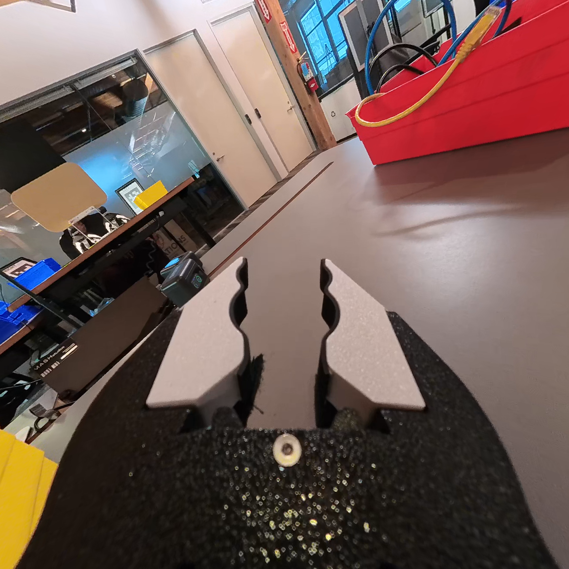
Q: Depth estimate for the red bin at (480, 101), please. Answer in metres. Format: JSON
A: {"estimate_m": 0.268}
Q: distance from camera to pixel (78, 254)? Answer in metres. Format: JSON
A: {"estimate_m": 1.781}
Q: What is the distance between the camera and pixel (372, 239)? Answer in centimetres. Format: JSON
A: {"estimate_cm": 27.8}
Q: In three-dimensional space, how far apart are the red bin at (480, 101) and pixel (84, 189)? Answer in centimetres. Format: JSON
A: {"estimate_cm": 169.9}
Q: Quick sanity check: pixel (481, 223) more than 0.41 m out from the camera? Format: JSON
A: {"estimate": false}
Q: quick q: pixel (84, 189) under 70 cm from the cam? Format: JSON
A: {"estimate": false}
